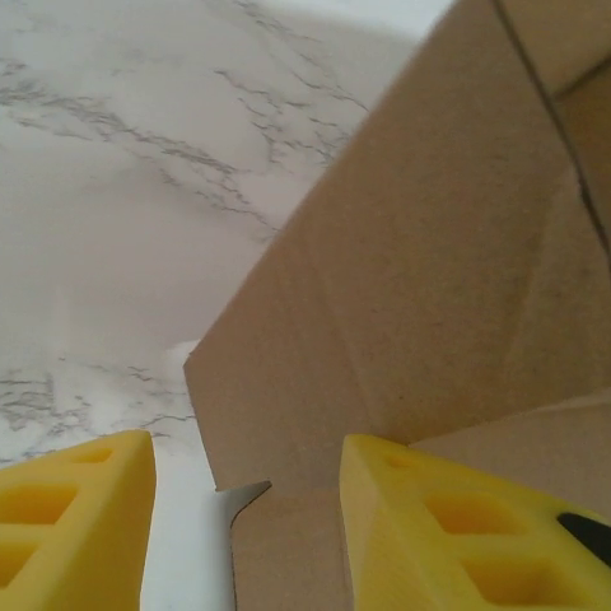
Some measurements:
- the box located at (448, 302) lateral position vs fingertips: Right by 3.0cm.
